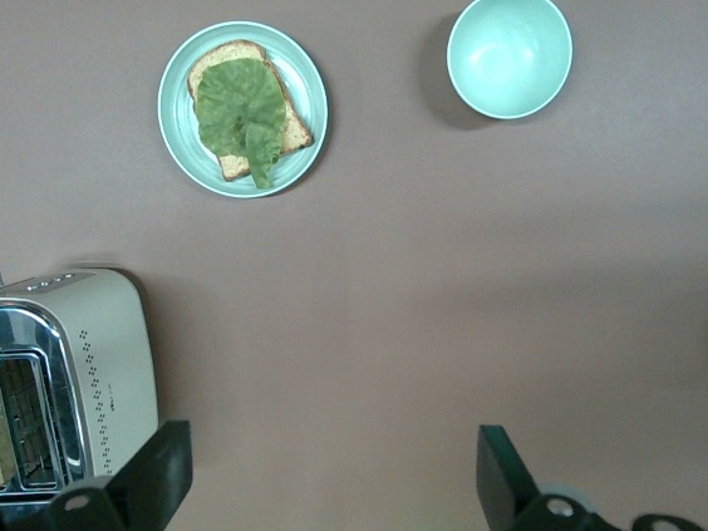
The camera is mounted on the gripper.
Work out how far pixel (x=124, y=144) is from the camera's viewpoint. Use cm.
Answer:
60.2 centimeters
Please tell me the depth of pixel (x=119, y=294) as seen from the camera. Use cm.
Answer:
58.0 centimeters
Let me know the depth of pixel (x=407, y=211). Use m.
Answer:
0.605 meters
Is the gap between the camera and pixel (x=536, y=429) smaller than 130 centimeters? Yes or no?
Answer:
yes
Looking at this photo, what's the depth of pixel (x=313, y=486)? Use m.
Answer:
0.680 meters
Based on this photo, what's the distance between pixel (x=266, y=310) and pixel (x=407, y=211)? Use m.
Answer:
0.221 meters
